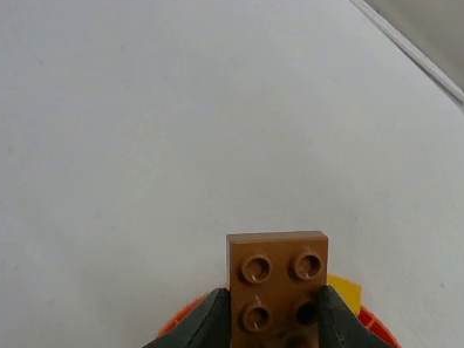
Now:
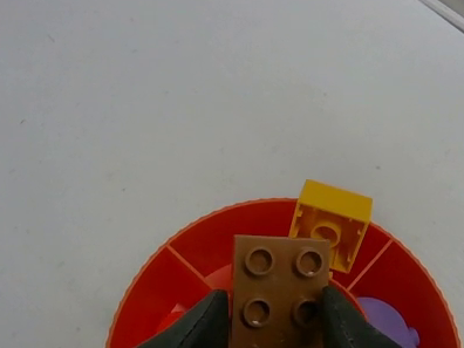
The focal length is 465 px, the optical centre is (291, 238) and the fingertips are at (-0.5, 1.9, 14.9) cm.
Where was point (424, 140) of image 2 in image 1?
[398, 193]
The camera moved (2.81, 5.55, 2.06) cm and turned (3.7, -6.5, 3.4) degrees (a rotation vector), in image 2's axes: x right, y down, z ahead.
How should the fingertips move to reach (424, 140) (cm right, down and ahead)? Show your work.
In image 1: (398, 193)
Lens distortion: small
Corrected for the turn = (398, 193) rotated by (-3.7, 6.5, -3.4) degrees = (453, 214)
Parallax in y = 214 - 140 = 74 px
Pixels from centre = 214 - 238 = -24 px
Depth = (focal length * move down - pixels from centre * move ahead) / parallax = (465 * 5.55 - (-24) * 2.06) / 74 = (2580.75 - (-49.44)) / 74 = 2630.19 / 74 = 35.5 cm
Right of the camera = (x - centre x) * depth / focal length = (424 - 291) * 35.5 / 465 = 10.2 cm
Down from the camera = (y - centre y) * depth / focal length = (140 - 238) * 35.5 / 465 = -7.5 cm
From the fingertips = (right, down, depth) - fingertips = (10.2, -7.5, 35.5) - (-0.5, 1.9, 14.9) = (10.7, -9.4, 20.6) cm
Between the fingers? no
